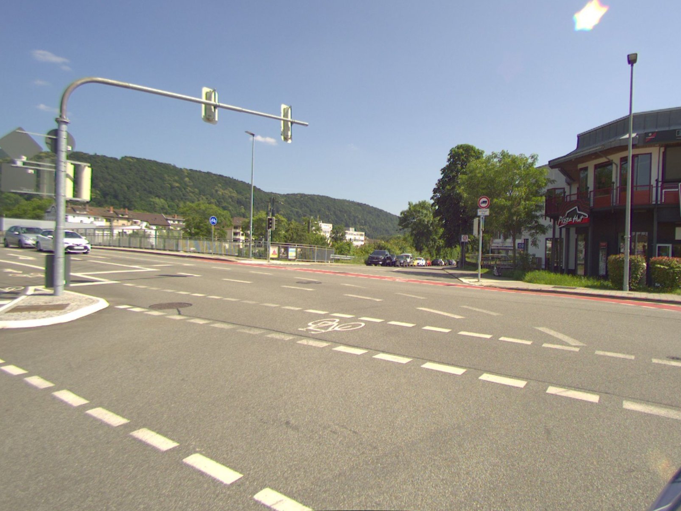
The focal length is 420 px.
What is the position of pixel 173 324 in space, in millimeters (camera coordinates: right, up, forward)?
(-2916, -1160, 7570)

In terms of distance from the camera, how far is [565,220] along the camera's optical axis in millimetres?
24056

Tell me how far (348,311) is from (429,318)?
1760mm

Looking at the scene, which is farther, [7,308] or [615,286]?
[615,286]

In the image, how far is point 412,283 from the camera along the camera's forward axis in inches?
667

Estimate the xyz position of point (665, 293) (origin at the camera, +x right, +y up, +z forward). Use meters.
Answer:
(12.24, -1.39, 15.29)

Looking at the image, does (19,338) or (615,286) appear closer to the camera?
(19,338)

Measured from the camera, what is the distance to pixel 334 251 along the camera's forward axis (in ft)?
142

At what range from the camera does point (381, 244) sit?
188 ft

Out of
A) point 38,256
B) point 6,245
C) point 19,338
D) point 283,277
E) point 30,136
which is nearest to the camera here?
point 19,338

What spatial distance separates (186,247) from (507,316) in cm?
3242

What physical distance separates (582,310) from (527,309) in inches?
54.2

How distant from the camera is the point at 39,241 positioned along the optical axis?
27.9 meters

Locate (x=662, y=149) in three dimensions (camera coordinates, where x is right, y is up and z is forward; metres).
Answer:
(16.54, 5.22, 20.81)

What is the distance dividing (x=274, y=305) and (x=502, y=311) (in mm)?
5243

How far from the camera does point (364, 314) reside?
874cm

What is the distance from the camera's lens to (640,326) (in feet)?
25.9

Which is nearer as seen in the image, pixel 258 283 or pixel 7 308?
pixel 7 308

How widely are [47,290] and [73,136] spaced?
3.87 m

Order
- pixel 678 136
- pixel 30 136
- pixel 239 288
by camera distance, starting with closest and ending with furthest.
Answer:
pixel 30 136
pixel 239 288
pixel 678 136

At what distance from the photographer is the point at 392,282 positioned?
16754 millimetres

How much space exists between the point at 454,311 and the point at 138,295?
8.11 metres

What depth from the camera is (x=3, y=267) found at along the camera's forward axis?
17755 millimetres
